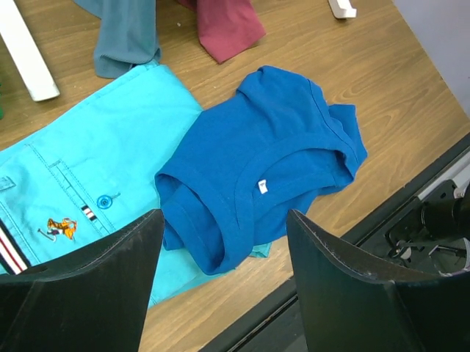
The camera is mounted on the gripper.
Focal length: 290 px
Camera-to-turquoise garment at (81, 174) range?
Roughly 12.7 in.
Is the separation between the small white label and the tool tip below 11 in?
Yes.
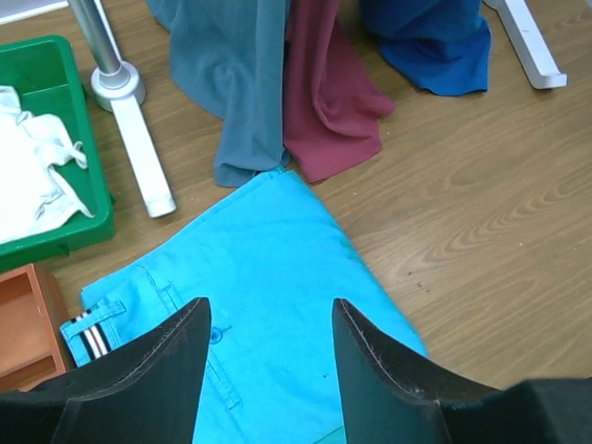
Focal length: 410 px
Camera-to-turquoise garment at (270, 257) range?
Roughly 16.6 in.
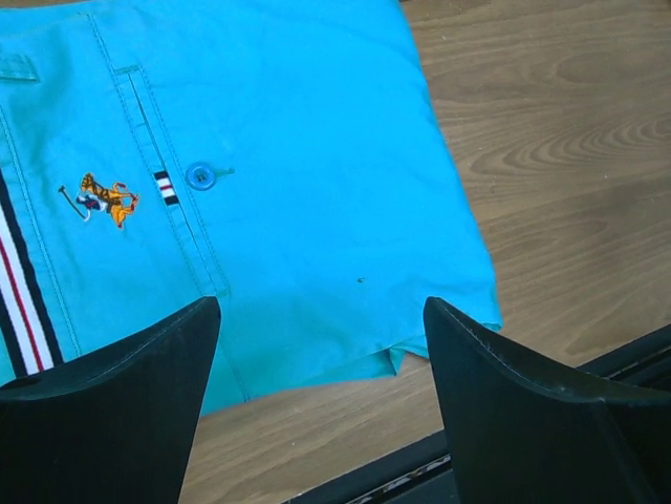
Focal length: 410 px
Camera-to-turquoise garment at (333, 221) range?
Roughly 10.1 in.
